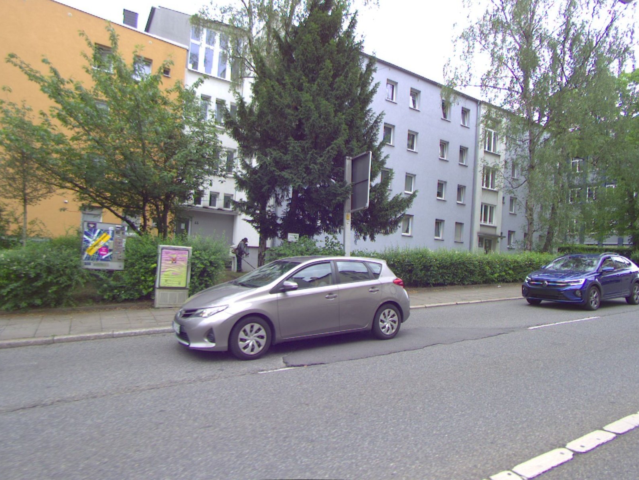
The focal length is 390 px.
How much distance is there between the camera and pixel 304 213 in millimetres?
14822

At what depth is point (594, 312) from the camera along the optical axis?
32.9 feet

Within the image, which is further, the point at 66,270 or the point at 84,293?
the point at 84,293

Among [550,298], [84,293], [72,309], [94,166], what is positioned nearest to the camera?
[72,309]

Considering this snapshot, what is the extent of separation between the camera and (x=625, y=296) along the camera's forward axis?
486 inches

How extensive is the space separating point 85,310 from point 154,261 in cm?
173

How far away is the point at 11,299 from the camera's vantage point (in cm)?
785

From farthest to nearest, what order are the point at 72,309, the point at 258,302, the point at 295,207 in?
the point at 295,207
the point at 72,309
the point at 258,302

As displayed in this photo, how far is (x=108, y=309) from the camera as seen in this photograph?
8.44 m

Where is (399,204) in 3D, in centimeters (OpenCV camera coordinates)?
(292, -126, 1454)

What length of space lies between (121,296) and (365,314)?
19.4 ft

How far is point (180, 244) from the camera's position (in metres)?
9.35

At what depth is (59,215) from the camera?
19359 millimetres

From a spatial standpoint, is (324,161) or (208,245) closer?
(208,245)

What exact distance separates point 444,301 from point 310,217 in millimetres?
6186

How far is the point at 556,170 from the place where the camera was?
23.1 metres

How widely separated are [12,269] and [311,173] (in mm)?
7459

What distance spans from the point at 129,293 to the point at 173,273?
1100mm

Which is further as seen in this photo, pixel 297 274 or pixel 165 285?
pixel 165 285

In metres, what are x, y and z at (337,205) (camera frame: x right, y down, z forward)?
(0.62, -1.16, 13.70)

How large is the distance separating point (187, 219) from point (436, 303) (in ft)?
54.6

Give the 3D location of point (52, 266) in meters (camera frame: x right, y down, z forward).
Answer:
(-5.63, 0.54, 8.09)

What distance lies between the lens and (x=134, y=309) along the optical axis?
8608 mm
